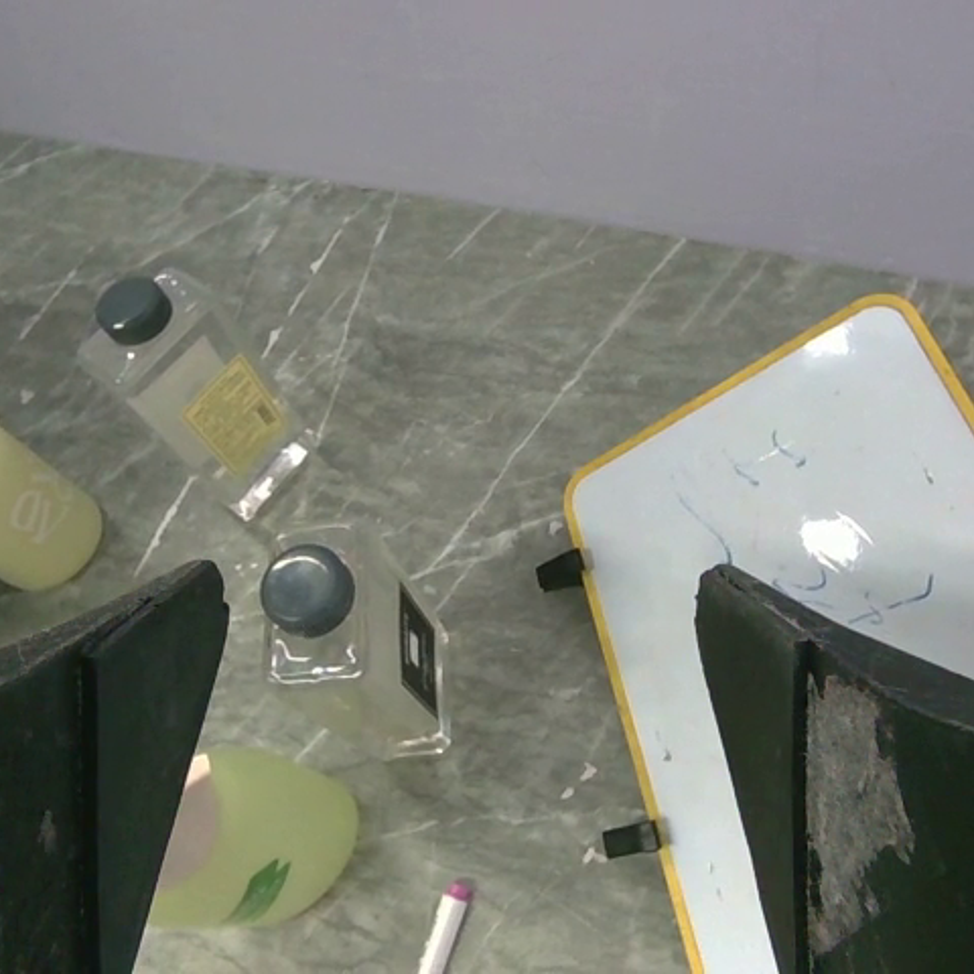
Q1. What does the black cap at pixel [134, 309] measure across?
A1. Approximately 3.3cm.

